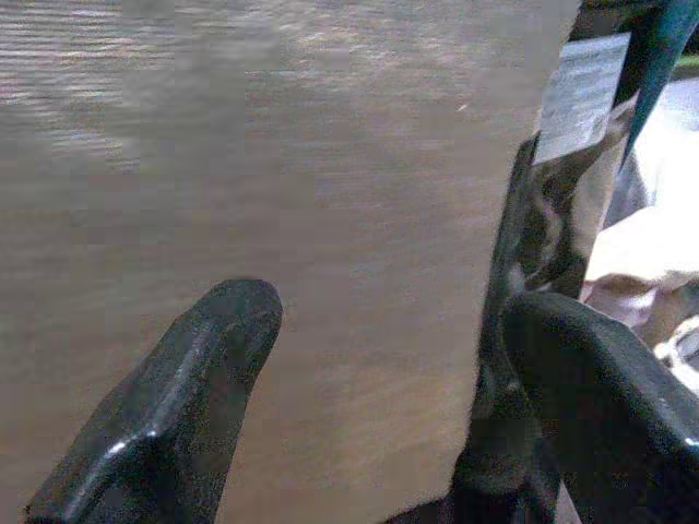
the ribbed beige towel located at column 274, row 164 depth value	14.5 cm
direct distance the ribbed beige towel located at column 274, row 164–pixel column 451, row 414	19.7 cm
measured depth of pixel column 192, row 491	6.5 cm
